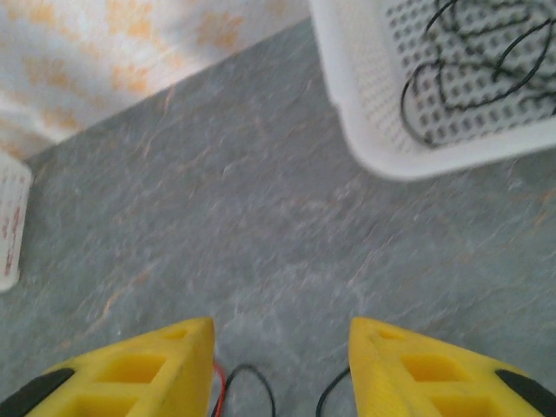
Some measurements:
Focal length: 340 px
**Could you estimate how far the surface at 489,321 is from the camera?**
About 232 millimeters.

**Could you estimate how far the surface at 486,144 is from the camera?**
About 166 millimeters.

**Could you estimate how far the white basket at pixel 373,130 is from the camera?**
About 205 millimeters.

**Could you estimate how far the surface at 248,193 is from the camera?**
About 351 millimeters.

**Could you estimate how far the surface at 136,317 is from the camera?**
About 374 millimeters.

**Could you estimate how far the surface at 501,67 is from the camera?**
About 265 millimeters.

